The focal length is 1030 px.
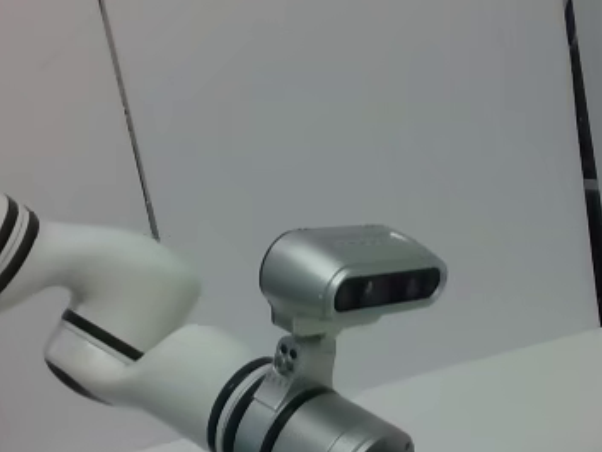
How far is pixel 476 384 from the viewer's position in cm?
88.1

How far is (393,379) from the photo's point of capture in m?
0.93

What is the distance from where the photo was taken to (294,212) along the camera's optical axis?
0.88 meters

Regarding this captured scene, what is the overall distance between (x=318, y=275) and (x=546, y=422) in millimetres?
361

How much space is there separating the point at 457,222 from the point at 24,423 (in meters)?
0.41

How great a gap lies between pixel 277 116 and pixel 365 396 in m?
0.26

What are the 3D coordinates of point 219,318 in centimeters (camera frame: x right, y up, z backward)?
(-6.9, -7.8, -87.4)

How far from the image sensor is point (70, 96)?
0.82 m

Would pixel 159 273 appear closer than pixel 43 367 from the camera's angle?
Yes

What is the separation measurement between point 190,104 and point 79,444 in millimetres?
291

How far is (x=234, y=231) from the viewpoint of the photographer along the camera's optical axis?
0.87 metres

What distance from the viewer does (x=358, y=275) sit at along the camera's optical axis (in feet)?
1.56

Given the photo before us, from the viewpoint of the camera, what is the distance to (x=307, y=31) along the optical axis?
2.820ft

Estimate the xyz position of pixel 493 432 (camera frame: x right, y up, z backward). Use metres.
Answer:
(0.145, -0.156, -0.764)

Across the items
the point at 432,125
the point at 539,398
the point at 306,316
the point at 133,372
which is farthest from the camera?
the point at 432,125

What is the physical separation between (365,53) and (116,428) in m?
0.38

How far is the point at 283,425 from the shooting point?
1.618 ft

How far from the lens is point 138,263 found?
570 mm

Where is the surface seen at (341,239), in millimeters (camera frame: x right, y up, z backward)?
(20, -7, -497)

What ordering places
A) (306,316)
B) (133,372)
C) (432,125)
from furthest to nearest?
(432,125)
(133,372)
(306,316)

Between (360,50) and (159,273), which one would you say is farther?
(360,50)

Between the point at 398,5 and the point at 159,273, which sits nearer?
the point at 159,273

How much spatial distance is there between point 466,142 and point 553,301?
179mm
